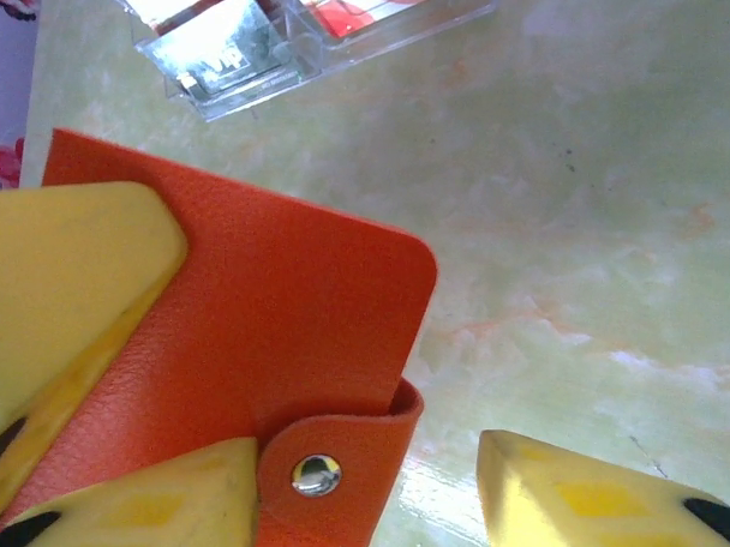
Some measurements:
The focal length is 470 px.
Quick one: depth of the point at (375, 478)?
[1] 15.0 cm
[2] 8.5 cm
[2] 8.5 cm
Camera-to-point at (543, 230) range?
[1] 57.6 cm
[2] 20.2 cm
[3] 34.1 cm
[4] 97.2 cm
[2] 20.2 cm
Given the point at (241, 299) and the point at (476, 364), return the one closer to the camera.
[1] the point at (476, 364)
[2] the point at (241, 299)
[2] the point at (241, 299)
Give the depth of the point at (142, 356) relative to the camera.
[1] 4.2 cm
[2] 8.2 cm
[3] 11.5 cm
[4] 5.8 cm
[2] 8.2 cm
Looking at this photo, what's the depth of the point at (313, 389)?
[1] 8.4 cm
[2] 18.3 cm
[1] 8.4 cm
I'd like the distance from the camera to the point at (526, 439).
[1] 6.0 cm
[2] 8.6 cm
[2] 8.6 cm
